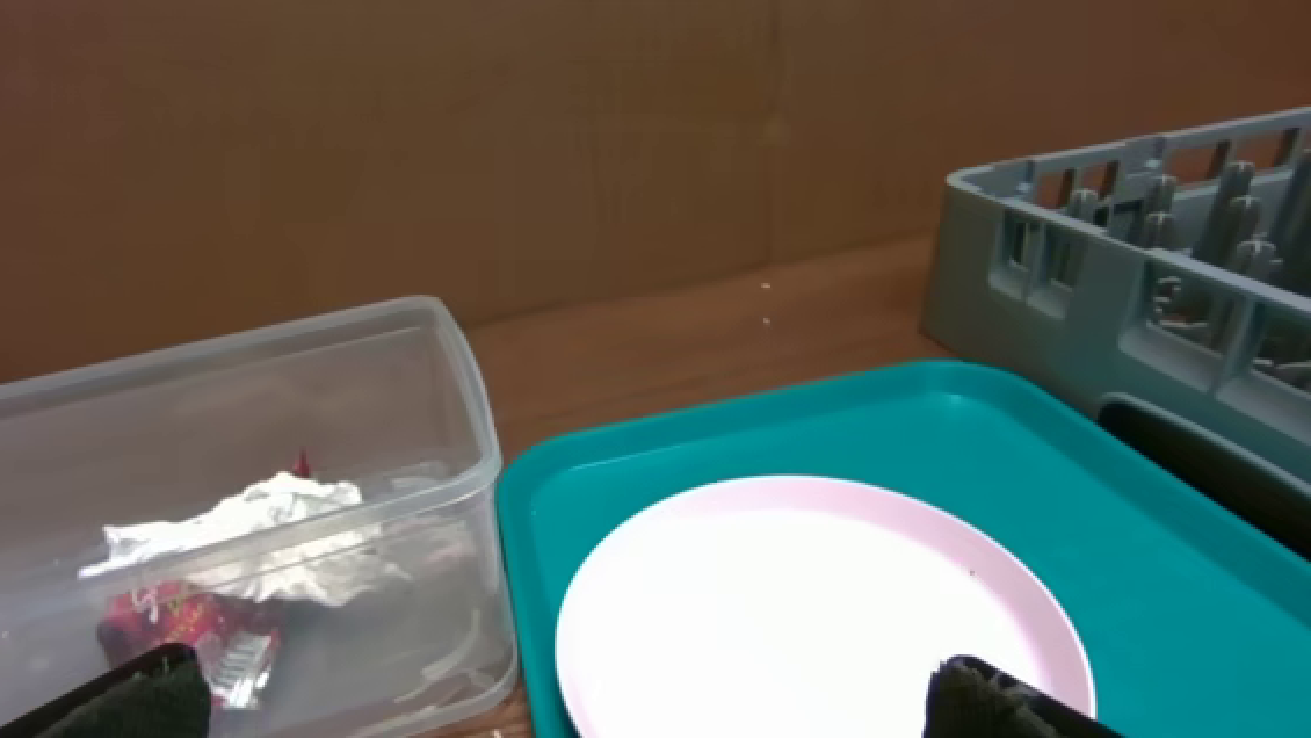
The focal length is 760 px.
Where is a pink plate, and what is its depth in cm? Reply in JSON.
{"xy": [778, 599], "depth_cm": 31.0}
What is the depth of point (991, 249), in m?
0.443
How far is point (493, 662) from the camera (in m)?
0.300
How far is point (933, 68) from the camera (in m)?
0.599
